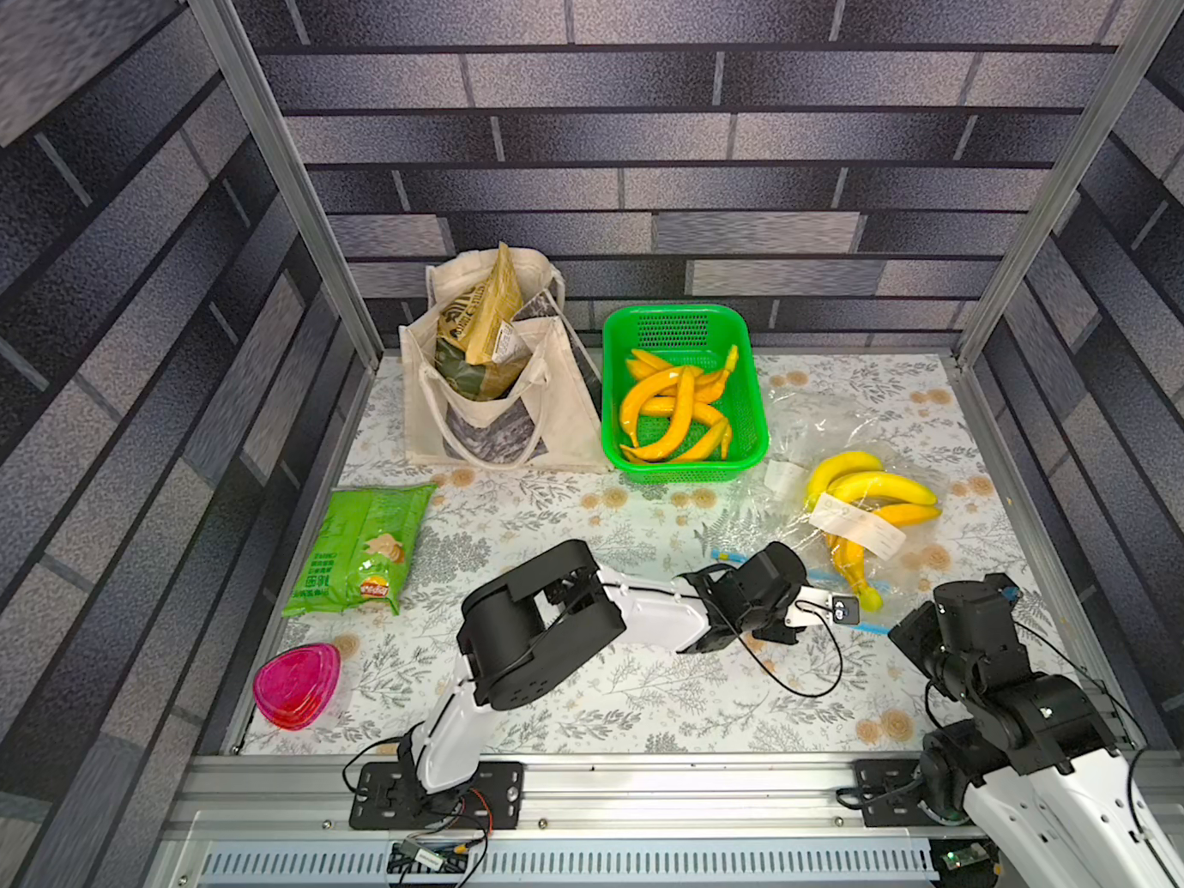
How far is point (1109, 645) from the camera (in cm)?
90.4
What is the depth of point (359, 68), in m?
0.860
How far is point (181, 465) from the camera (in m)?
0.752
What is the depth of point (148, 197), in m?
0.699
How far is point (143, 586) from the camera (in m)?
0.699
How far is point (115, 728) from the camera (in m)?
0.663
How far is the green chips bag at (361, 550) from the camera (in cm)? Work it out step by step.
True span ~ 14.5 cm
Edge pixels: (313, 536), (409, 565)
Apparent span = sqrt((409 - 313)**2 + (565 - 536)**2) = 100 px
Focal length ~ 620 px
Depth = focal length * true span / apparent span = 620 * 14.5 / 100 = 89.9 cm
